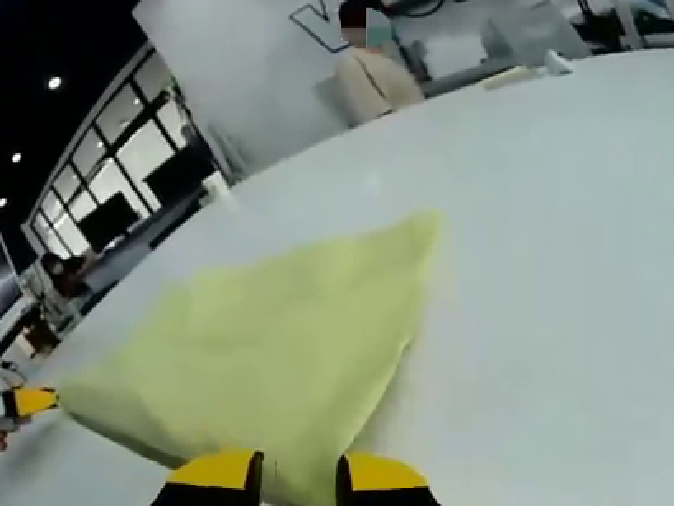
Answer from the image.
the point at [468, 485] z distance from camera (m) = 0.096
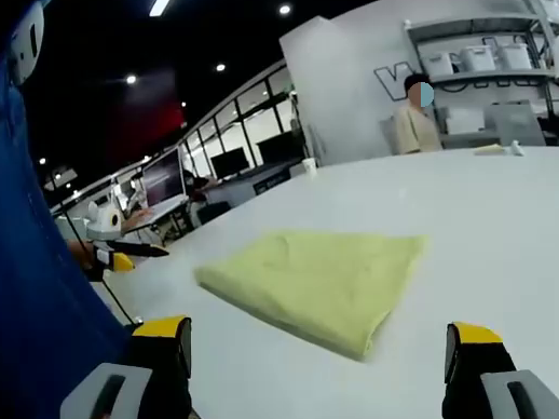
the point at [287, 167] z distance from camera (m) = 2.860
